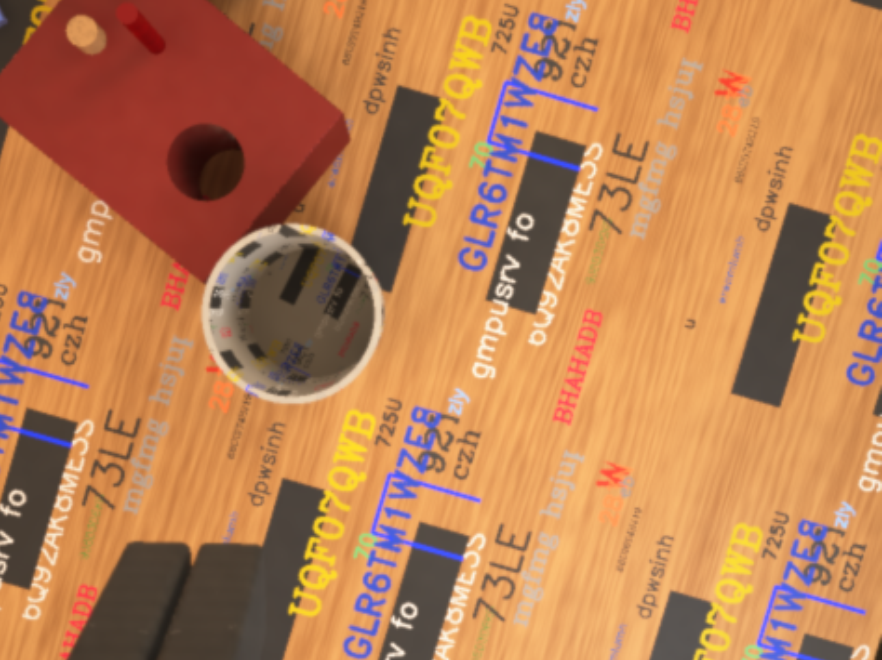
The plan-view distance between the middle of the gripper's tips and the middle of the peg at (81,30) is 6 in.
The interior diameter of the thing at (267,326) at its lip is 2 in.
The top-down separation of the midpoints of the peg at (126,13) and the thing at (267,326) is 4 in.
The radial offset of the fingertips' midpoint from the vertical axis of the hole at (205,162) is 4 in.
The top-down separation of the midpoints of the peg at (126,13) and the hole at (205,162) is 2 in.
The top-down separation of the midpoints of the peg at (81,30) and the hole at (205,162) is 2 in.
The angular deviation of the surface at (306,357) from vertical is 90°.
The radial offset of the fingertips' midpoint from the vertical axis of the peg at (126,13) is 6 in.
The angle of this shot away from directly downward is 4°.
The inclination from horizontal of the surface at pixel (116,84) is 0°.
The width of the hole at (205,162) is 1 in.
